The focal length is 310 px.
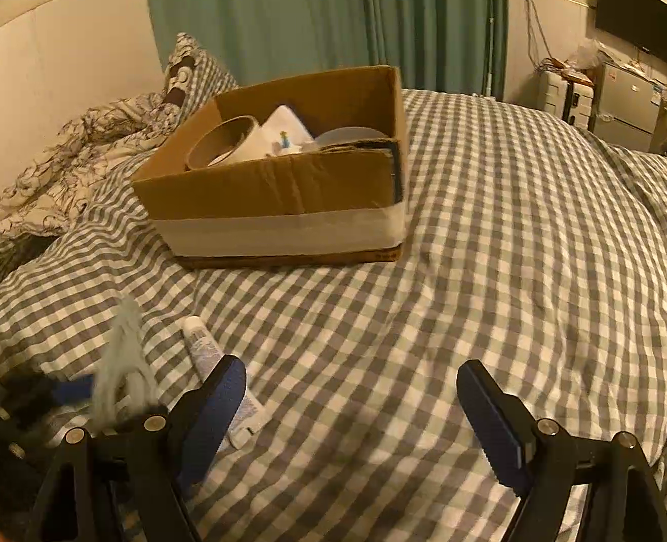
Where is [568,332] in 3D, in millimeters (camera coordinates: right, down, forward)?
(165, 43, 172)

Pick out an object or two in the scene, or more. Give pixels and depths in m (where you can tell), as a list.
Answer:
- wall TV (644, 20)
- patterned blanket (64, 173)
- tape roll (223, 138): 0.329 m
- white tube (211, 356)
- pillow (190, 72): 0.483 m
- small fridge (626, 104)

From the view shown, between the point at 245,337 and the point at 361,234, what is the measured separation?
0.382 ft

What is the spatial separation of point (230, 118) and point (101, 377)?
1.046 ft

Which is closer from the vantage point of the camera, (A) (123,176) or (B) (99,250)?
(B) (99,250)

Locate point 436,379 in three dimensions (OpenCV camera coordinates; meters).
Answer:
(0.059, 0.063, 0.166)

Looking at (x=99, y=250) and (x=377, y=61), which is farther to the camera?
(x=377, y=61)

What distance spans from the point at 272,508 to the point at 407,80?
2.337m

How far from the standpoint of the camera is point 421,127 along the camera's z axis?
382 millimetres

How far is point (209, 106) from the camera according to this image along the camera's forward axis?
315mm

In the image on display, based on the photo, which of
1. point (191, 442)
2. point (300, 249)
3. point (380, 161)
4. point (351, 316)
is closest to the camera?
point (191, 442)

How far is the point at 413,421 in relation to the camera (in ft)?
0.505

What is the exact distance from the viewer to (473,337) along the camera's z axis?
0.179 m

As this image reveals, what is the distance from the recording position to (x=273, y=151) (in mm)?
284

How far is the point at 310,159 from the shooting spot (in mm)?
182

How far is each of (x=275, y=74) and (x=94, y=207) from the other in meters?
1.069

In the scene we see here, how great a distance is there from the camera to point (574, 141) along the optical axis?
0.337 meters

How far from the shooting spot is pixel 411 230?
0.260 metres
